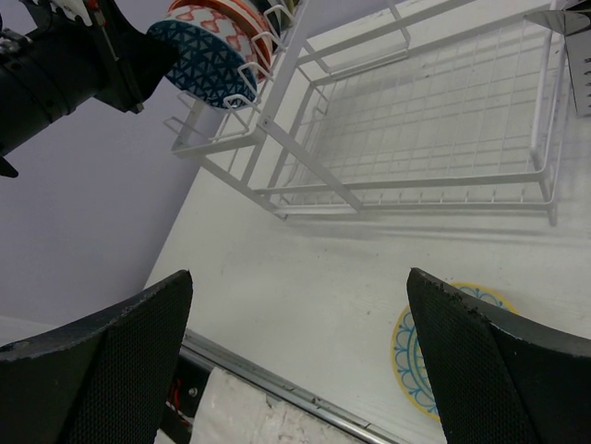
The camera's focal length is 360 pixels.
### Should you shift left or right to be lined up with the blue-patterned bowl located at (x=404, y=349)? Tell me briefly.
Right for the blue-patterned bowl located at (x=404, y=349).

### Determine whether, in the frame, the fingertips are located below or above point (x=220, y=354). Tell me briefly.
The fingertips appear above point (x=220, y=354) in the frame.

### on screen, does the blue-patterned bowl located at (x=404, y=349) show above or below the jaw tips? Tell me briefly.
The blue-patterned bowl located at (x=404, y=349) appears below the jaw tips in the picture.

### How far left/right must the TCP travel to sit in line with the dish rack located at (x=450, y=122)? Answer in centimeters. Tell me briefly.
Approximately 20.3 cm right.

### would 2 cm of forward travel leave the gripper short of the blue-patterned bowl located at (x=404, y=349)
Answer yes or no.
yes

